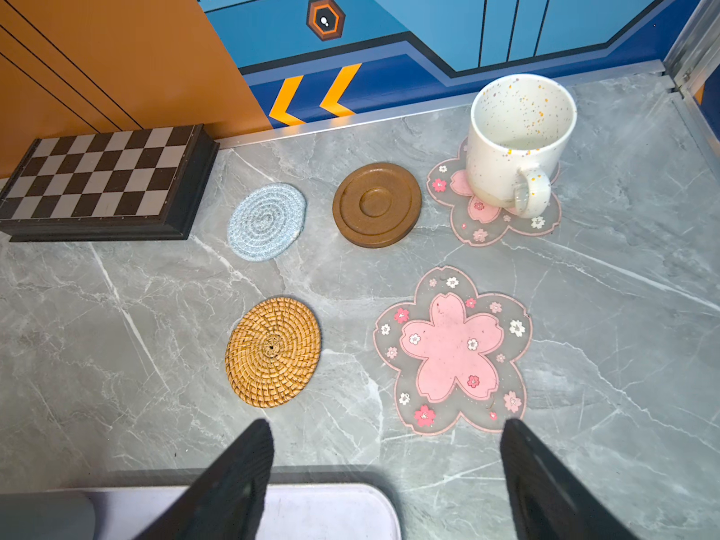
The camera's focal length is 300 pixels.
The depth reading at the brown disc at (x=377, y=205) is 14.7 inches.
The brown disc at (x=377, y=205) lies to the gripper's left.
